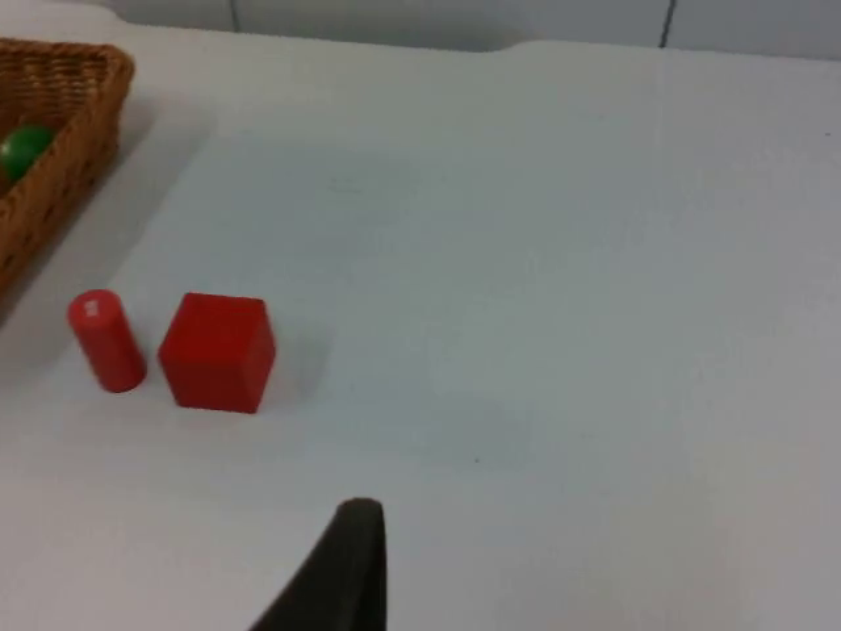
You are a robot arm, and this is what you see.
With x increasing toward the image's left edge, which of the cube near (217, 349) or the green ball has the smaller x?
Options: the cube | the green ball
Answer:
the cube
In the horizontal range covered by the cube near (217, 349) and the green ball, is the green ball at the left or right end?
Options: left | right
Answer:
left
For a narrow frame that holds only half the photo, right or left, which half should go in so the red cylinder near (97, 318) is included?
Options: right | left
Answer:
left
